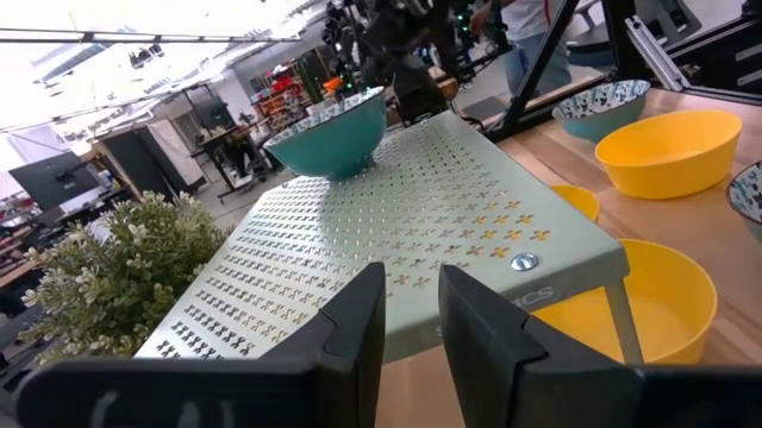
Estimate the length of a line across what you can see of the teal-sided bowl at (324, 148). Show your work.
Physical span ≈ 9.2 cm
Edges: (289, 167), (385, 119)
Apparent span = √((385 − 289)² + (167 − 119)²) = 107 px
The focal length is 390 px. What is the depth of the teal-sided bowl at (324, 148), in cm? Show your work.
Depth = focal length × physical span / apparent span = 390 × 9.2 / 107 = 33.5 cm
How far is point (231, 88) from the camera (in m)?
4.125
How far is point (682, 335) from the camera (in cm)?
23.3
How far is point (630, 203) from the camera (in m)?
0.373
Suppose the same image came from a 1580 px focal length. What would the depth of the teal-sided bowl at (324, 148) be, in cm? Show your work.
Depth = focal length × physical span / apparent span = 1580 × 9.2 / 107 = 135.9 cm
